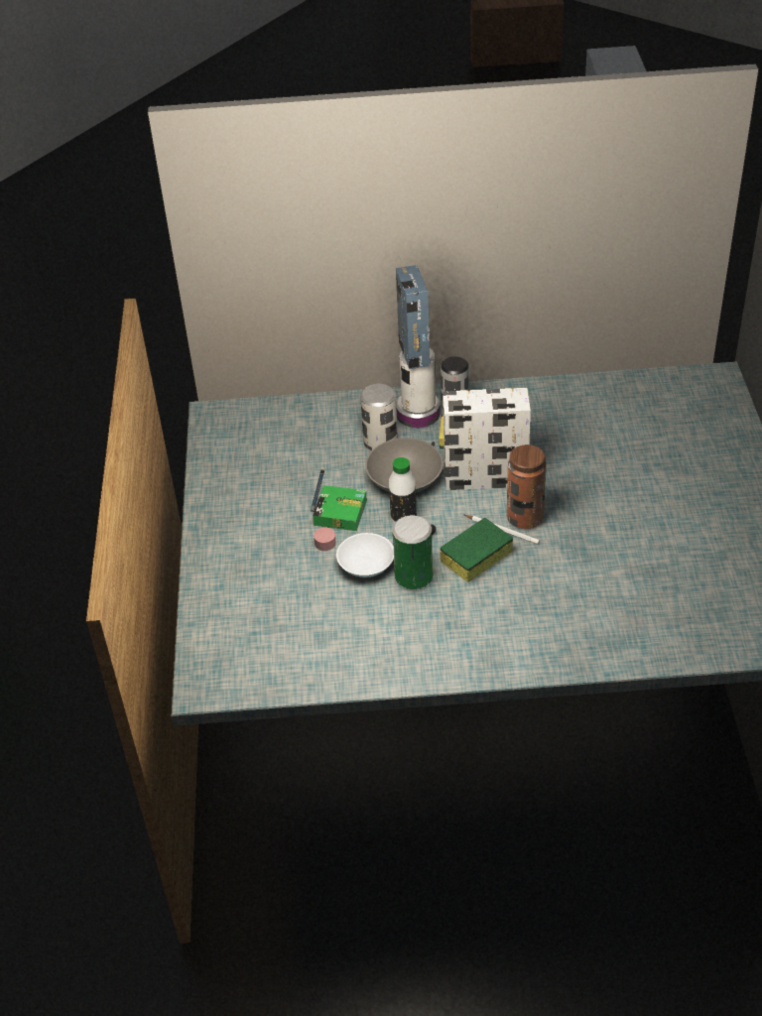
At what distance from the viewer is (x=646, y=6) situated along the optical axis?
542.1 centimetres

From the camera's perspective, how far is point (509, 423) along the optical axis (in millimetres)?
2464

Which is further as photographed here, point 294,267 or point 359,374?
point 359,374

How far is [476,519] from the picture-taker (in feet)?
8.230

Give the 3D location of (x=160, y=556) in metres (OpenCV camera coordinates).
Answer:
(-0.427, 0.093, 2.699)

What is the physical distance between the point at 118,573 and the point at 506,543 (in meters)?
0.669

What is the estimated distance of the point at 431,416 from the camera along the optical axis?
2688 millimetres

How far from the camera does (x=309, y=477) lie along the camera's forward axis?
261.8cm

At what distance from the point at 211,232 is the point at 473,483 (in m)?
0.739

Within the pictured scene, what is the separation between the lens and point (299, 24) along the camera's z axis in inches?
218.72

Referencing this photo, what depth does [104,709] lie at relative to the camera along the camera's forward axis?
3.128 metres

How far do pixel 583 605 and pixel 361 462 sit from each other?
0.535 metres

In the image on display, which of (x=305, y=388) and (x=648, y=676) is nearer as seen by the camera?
(x=648, y=676)

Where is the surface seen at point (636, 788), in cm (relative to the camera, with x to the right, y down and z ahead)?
(53.4, 58.6, 291.8)

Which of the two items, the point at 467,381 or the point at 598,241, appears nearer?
the point at 467,381

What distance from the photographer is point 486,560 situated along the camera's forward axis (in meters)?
2.409

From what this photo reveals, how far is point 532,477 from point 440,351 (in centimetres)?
68.0
